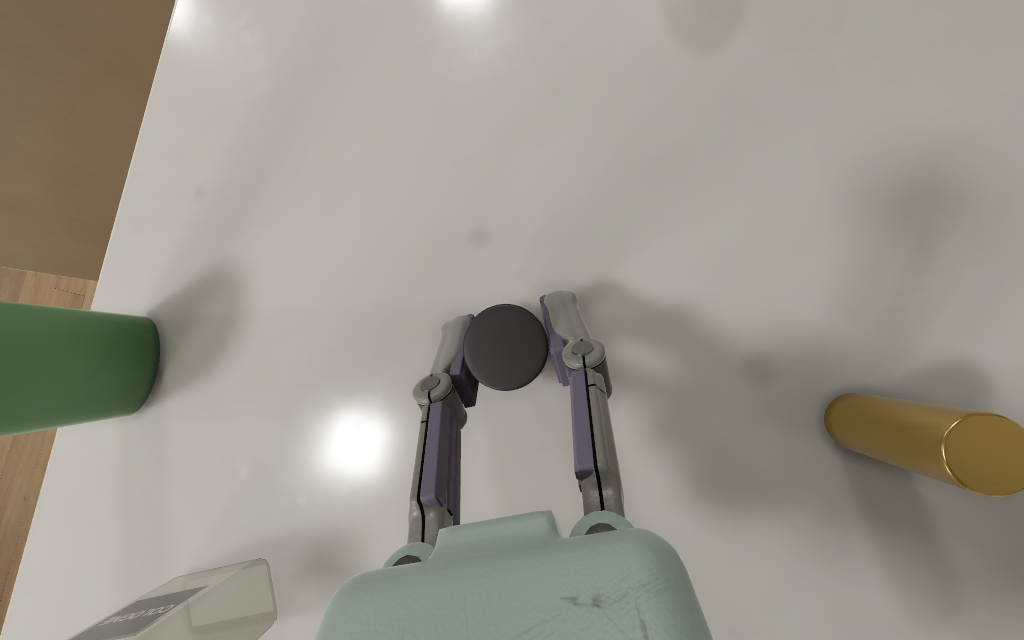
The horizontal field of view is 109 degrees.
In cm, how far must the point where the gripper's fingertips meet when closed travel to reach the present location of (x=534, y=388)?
3.9

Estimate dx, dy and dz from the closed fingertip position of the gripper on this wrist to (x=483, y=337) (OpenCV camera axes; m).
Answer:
(-0.009, -0.003, -0.015)

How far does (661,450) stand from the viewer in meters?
0.15

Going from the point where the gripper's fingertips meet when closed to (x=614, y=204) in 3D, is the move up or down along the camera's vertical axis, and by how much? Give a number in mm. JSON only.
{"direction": "up", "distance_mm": 59}

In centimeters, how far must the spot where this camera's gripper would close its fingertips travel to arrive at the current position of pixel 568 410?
4.8

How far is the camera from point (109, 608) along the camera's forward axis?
0.18m

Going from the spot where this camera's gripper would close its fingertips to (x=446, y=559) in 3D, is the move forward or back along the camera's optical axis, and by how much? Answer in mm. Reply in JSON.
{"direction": "back", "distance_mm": 73}

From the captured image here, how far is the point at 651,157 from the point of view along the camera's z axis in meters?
0.16

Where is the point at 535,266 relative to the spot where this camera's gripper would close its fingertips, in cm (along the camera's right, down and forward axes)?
(1.1, -3.3, 3.5)

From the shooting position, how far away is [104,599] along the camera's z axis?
0.18 m

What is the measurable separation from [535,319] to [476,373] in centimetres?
2.5

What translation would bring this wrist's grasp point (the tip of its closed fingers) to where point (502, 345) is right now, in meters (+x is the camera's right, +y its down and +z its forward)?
(-0.003, -0.001, -0.016)

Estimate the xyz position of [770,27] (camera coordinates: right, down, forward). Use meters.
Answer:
(0.111, -0.125, 0.157)

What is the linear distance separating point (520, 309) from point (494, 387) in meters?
0.03

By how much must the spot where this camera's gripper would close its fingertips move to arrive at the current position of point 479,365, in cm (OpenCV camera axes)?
(-1.0, 0.6, -1.6)

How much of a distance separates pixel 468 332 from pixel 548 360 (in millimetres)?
29

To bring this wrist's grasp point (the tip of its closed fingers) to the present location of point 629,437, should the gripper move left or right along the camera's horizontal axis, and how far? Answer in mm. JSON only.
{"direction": "right", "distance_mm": 49}

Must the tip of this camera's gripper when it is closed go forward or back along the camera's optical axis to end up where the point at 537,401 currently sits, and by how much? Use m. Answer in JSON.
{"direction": "forward", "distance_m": 0.030}

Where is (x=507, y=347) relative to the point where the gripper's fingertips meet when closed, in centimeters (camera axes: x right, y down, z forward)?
(-0.1, 0.0, -1.7)

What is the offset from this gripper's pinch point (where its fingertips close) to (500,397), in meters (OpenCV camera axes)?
(-0.005, 0.026, 0.033)
